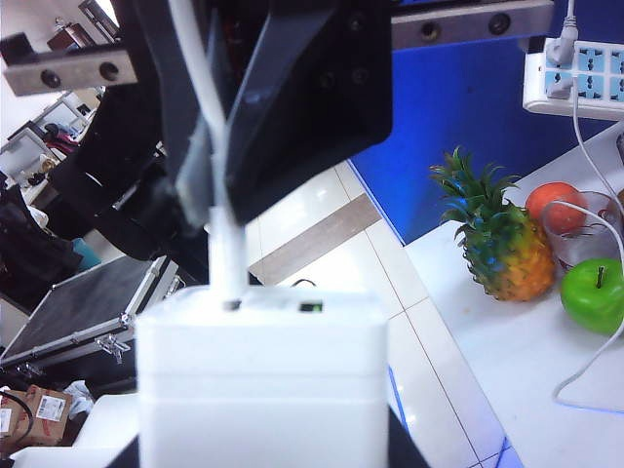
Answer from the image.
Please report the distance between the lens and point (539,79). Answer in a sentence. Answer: Along the camera's viewing axis, point (539,79) is 596 millimeters out.
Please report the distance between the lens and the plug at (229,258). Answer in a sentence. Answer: Along the camera's viewing axis, the plug at (229,258) is 84 millimeters out.
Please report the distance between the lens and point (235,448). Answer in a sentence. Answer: Along the camera's viewing axis, point (235,448) is 79 millimeters out.
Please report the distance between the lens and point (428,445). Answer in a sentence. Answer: Along the camera's viewing axis, point (428,445) is 1273 millimeters out.
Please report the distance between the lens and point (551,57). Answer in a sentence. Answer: Along the camera's viewing axis, point (551,57) is 595 millimeters out.
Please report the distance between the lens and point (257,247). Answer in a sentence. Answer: Along the camera's viewing axis, point (257,247) is 2606 millimeters out.
